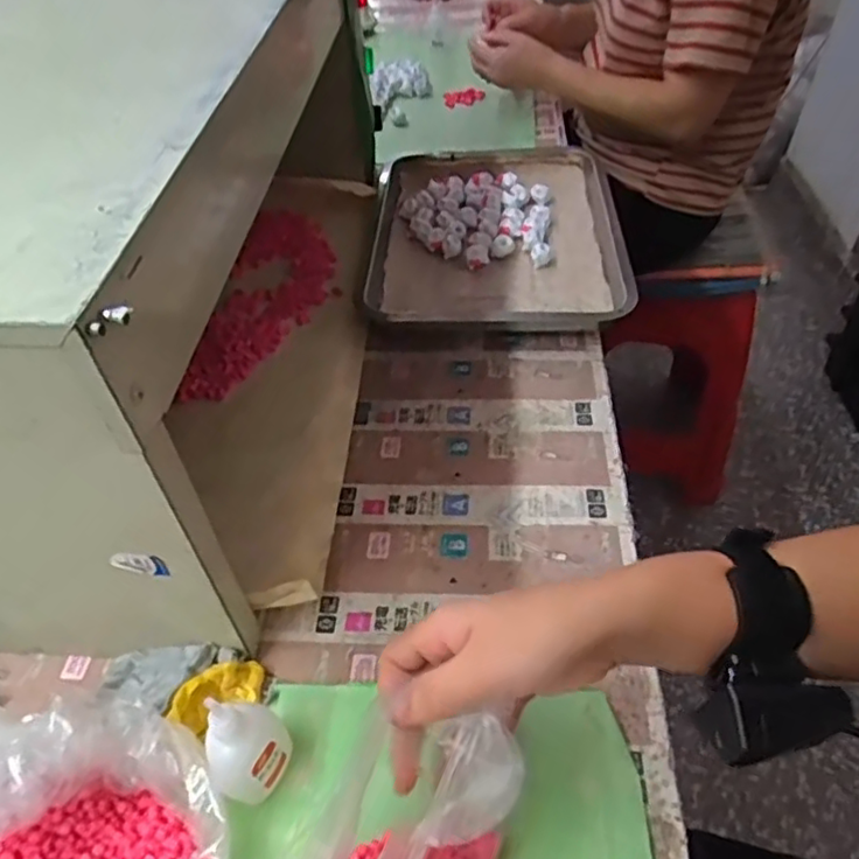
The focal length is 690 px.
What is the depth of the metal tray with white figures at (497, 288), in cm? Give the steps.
Edges: (362, 291), (637, 291)
Real size ≈ 28.9 cm
Size in pixels = 637 - 362 = 275 px
Depth = focal length × real size / size in pixels = 690 × 28.9 / 275 = 72.5 cm
